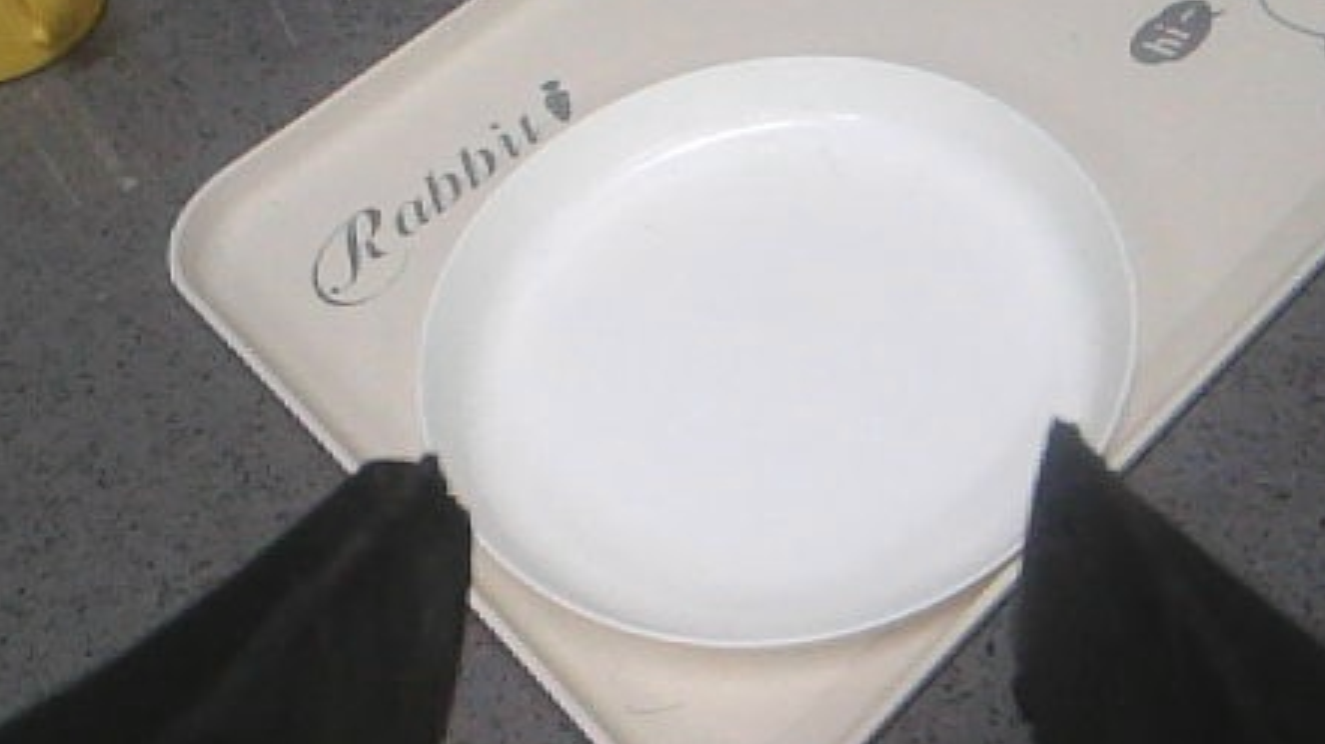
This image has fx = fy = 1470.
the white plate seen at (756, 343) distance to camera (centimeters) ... 39.0
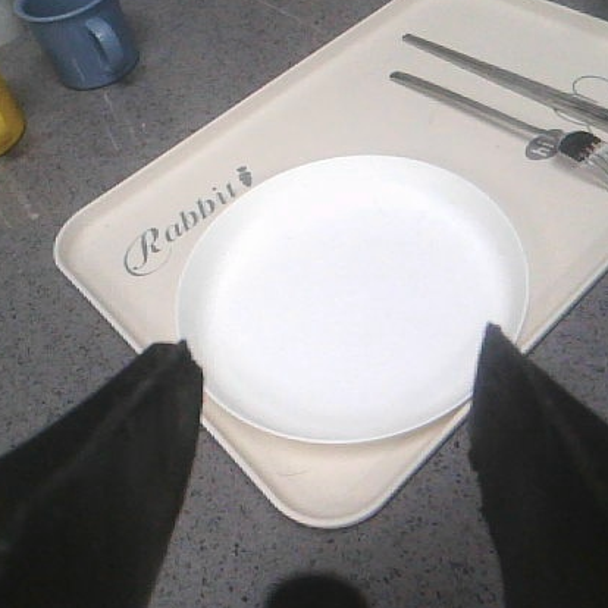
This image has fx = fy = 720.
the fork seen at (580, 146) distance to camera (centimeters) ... 42.5
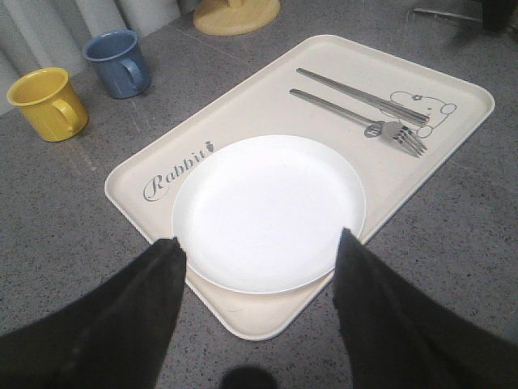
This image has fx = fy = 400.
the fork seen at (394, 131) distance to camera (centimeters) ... 43.8
